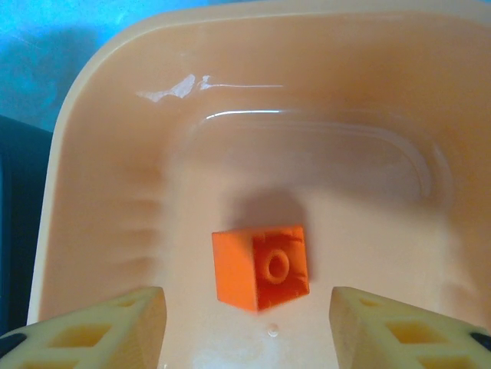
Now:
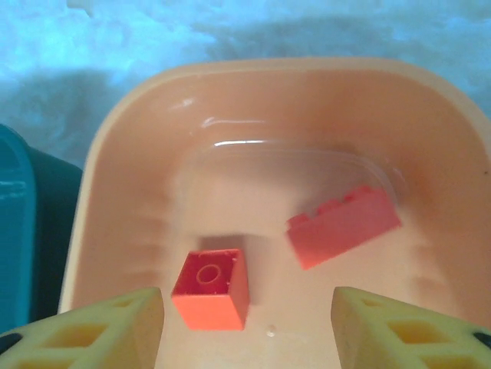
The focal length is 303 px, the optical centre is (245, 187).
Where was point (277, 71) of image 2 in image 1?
[283, 17]
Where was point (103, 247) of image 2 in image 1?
[80, 236]
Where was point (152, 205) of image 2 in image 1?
[142, 186]
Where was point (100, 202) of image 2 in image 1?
[72, 185]
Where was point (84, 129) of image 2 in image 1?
hidden
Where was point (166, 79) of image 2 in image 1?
[142, 32]
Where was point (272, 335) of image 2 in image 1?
[274, 335]
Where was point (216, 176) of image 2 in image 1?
[217, 152]
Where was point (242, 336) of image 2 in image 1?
[242, 334]
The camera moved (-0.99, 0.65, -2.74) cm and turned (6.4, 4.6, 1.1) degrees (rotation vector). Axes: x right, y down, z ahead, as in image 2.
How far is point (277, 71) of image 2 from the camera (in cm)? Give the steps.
Same point in image 1: (283, 17)
Lens distortion: small
Without the rotation = (283, 17) rotated by (-6.4, -4.6, -1.1) degrees = (254, 60)
Disparity in x = 254 - 277 = -23 px
Pixels from centre = 254 - 245 = 9 px
Depth = (focal length * move right - pixels from centre * move ahead) / disparity = (303 * (-0.99) - 9 * (-2.74)) / (-23) = (-299.97 - (-24.66)) / (-23) = -275.31 / (-23) = 12.0 cm
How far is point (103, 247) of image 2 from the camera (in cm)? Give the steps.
Same point in image 1: (80, 236)
Lens distortion: small
Without the rotation = (80, 236) rotated by (-6.4, -4.6, -1.1) degrees = (43, 279)
Disparity in x = 43 - 103 = -60 px
Pixels from centre = 43 - 245 = -202 px
Depth = (focal length * move right - pixels from centre * move ahead) / disparity = (303 * (-0.99) - (-202) * (-2.74)) / (-60) = (-299.97 - 553.48) / (-60) = -853.45 / (-60) = 14.2 cm
